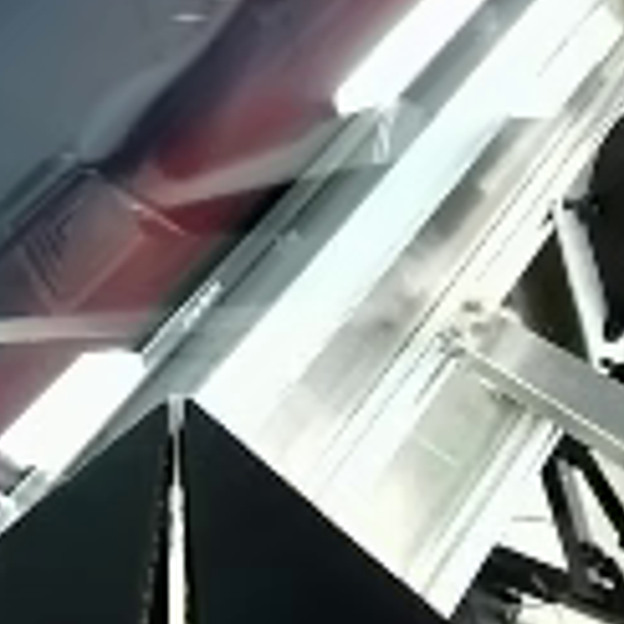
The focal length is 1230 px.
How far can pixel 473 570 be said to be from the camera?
0.727 metres

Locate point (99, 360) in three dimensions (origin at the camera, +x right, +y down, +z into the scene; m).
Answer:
(-0.086, 0.020, 0.496)

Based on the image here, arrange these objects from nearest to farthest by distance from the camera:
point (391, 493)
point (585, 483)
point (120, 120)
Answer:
point (120, 120)
point (391, 493)
point (585, 483)

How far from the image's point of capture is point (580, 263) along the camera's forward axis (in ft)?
2.497

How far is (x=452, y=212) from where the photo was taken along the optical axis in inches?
26.66

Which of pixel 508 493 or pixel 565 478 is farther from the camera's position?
pixel 565 478

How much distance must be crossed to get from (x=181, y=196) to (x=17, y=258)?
0.302 feet

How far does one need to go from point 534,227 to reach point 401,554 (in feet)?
0.654

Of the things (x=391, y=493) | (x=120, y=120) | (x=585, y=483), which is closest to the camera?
(x=120, y=120)

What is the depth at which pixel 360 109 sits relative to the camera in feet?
1.995

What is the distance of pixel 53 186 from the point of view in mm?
454

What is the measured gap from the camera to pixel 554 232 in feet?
2.409

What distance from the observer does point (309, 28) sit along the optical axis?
558mm

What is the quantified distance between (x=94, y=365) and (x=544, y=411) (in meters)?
0.232

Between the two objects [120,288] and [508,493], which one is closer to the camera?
[120,288]

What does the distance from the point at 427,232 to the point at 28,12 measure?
0.292m

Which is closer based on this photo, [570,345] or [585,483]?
[570,345]

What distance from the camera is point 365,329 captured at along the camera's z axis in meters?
0.634

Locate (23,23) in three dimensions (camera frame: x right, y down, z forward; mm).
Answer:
(-102, -103, 424)

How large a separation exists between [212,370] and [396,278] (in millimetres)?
142

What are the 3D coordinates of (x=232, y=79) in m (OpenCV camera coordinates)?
(-0.034, -0.100, 0.524)

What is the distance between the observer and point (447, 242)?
680 millimetres

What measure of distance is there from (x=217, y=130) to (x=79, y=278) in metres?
0.095
